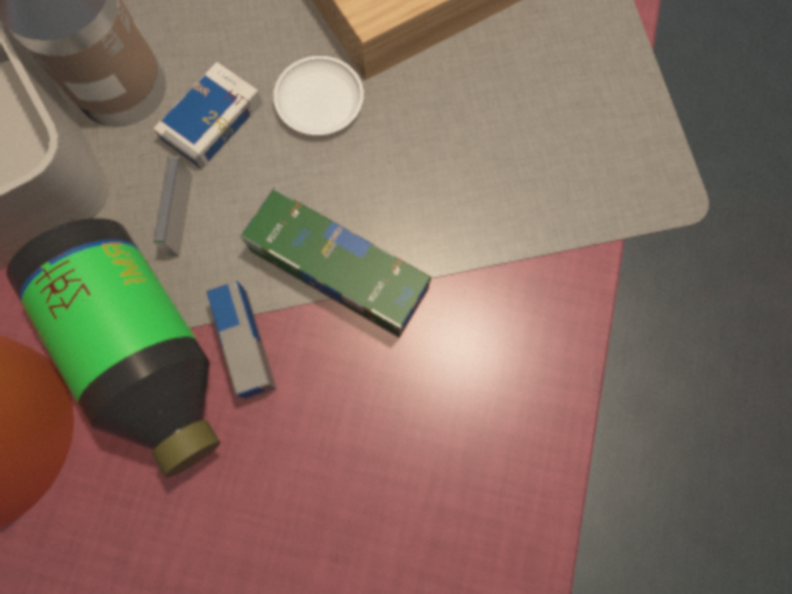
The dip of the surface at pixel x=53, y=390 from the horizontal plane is 86 deg.
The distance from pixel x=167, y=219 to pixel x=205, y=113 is 75 mm.
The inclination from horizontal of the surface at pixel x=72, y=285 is 4 deg.
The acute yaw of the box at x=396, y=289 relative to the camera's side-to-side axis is 31 deg.
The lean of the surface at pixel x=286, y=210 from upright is 90 deg.
